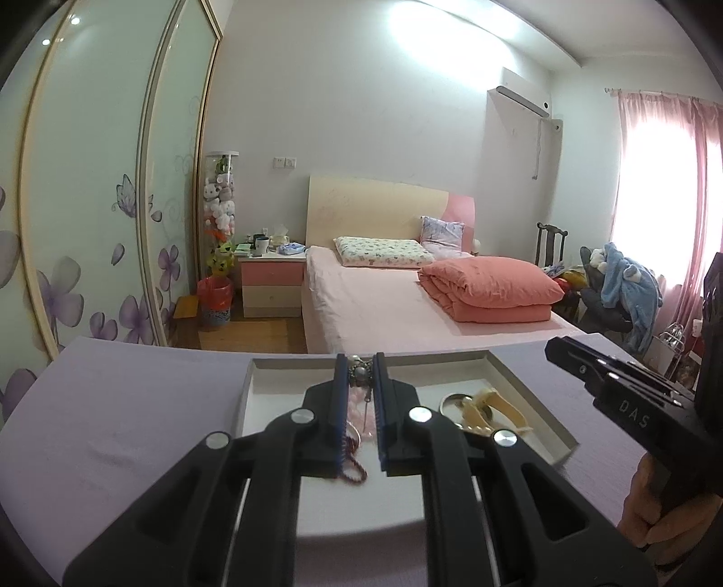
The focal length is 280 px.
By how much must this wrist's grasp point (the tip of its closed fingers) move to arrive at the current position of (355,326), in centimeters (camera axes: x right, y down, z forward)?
(-1.9, 9.0, 97.4)

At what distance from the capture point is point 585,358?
0.129 meters

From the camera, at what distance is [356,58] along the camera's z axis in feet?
5.389

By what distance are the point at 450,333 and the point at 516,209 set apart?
2151 mm

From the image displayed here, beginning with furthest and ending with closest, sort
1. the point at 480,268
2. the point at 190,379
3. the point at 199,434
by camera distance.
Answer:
the point at 480,268 → the point at 190,379 → the point at 199,434

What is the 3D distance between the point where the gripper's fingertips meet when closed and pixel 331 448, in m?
0.064

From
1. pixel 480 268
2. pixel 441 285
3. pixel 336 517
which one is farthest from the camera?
pixel 441 285

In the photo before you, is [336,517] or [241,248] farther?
[241,248]

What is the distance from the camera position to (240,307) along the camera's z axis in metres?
1.961

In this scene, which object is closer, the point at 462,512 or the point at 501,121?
the point at 462,512

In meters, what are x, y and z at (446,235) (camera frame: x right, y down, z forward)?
(0.705, -0.489, 2.182)

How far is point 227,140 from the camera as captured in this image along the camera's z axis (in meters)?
1.679

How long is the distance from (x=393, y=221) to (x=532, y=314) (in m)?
1.307

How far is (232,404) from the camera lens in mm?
266

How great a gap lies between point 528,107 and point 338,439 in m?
3.275

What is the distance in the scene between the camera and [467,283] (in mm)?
1161

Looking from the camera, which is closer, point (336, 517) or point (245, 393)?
point (336, 517)

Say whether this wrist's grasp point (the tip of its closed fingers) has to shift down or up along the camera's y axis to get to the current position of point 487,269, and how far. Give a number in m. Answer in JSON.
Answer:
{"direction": "up", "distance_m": 0.158}

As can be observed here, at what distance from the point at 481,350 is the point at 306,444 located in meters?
0.362

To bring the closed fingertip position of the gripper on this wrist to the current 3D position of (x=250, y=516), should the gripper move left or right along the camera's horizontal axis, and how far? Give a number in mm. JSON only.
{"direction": "left", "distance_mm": 22}

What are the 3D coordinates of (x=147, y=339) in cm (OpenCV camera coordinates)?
(-111.8, 23.6, 112.9)

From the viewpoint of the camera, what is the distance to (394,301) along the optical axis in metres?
1.365

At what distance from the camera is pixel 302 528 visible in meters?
0.153

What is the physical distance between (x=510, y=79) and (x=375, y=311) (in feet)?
8.736

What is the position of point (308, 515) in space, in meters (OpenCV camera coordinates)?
(-0.041, 0.174, 0.164)

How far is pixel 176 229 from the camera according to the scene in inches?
58.42

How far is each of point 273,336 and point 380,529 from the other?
5.514ft
